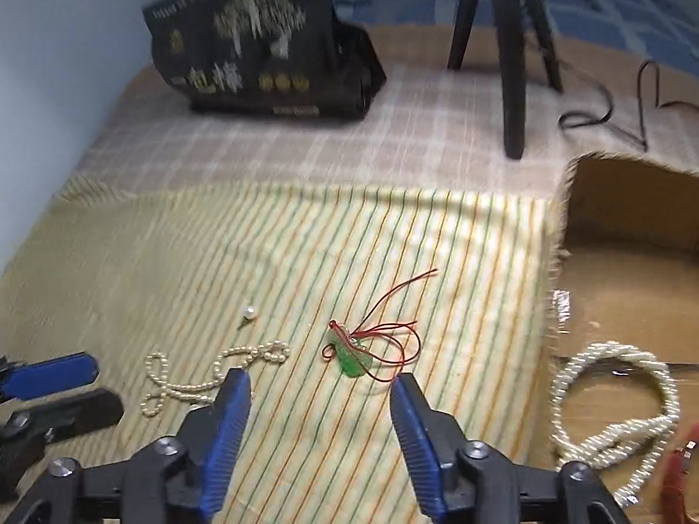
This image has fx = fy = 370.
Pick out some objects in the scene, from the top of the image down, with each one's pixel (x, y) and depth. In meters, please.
1. black cable: [576, 118], 0.224 m
2. pearl necklace: [275, 351], 0.217 m
3. green jade pendant: [355, 363], 0.196 m

